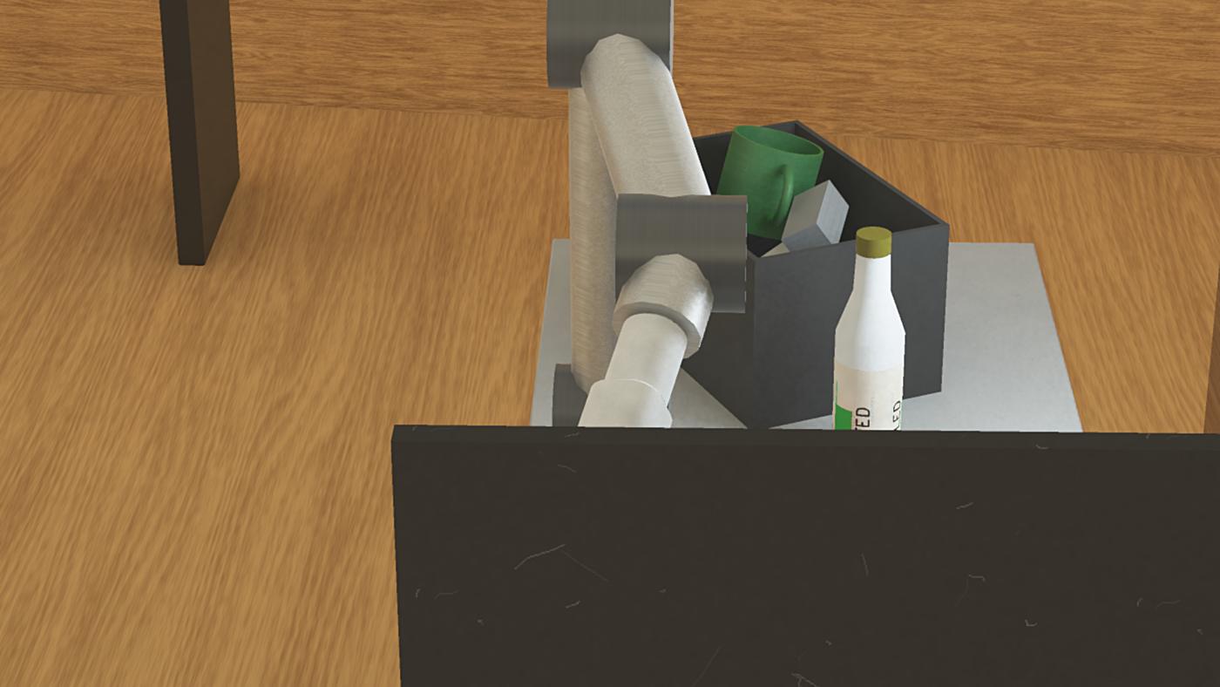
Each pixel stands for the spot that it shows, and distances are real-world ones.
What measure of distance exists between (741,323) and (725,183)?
0.198m

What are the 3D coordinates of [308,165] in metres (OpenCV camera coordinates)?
(-0.580, -0.343, 5.510)

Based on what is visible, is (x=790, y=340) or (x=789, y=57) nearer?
(x=790, y=340)

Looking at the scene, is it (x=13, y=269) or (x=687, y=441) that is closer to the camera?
(x=687, y=441)

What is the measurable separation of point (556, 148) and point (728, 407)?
2.968m

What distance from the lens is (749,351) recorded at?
8.499 feet

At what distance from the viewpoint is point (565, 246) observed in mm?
3010

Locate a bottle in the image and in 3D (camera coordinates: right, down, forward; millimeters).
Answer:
[870, 343], at (224, 0, 2458)

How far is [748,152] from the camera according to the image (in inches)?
106.93

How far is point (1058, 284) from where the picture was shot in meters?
4.985

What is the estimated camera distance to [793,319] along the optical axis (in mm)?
2589

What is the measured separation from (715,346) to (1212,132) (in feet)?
10.070

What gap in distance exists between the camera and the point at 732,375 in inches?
103.74

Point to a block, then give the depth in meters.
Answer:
(815,218), 2.645 meters

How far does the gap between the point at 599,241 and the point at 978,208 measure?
3257 millimetres

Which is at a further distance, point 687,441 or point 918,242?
point 918,242

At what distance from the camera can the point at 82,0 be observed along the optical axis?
579.1 centimetres

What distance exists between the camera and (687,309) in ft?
6.290

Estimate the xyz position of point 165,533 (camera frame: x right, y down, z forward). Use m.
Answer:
(-0.651, 0.277, 4.186)
